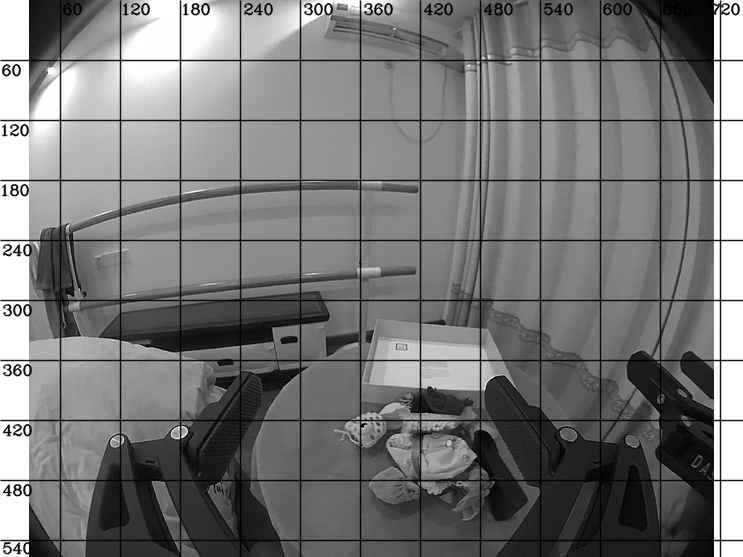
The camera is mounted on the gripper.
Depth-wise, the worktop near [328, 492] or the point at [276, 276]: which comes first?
worktop near [328, 492]
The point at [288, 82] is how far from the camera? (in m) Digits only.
1.2
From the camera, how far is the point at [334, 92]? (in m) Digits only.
1.3
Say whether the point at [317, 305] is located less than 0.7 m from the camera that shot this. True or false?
False.
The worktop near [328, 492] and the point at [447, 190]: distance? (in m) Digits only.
2.0
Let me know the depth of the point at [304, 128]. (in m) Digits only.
1.3
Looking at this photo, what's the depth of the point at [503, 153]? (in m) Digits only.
1.3
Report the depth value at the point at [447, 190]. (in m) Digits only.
1.8
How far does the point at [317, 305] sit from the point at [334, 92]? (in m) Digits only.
1.3
